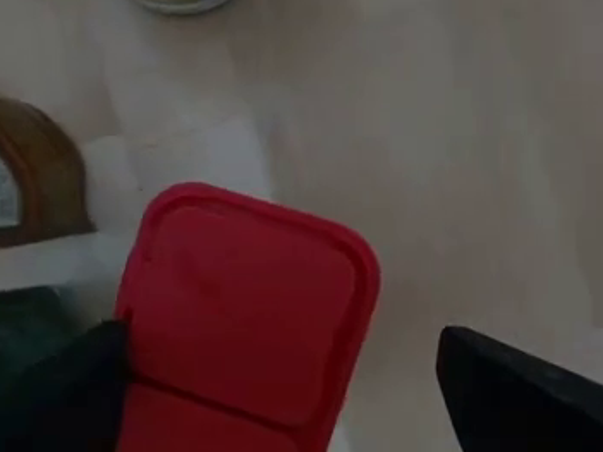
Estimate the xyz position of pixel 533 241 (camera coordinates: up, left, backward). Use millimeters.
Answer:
(-5, -71, -185)

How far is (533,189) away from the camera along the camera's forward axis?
0.19 metres

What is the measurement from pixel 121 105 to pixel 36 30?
0.04 meters

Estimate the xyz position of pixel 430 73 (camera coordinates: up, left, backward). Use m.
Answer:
(0.048, -0.040, -0.186)

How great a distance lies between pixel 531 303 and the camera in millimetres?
184

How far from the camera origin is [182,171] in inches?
7.19

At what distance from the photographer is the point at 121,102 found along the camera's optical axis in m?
0.18

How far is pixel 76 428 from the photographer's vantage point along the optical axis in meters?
0.07

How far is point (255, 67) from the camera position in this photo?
0.605 feet

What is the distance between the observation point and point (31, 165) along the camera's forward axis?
0.15 metres

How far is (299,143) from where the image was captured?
18.4 cm

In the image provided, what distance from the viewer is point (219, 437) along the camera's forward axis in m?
0.10

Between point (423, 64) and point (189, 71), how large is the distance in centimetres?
7.5

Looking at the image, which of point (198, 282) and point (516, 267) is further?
point (516, 267)

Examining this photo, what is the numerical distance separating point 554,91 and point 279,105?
0.280ft

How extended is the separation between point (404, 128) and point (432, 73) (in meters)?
0.02

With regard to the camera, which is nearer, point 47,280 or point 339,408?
point 339,408

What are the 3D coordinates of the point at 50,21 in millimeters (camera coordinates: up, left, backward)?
(70, 85, -183)

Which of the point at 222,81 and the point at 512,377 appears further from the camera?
the point at 222,81

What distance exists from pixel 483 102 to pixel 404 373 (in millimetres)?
89
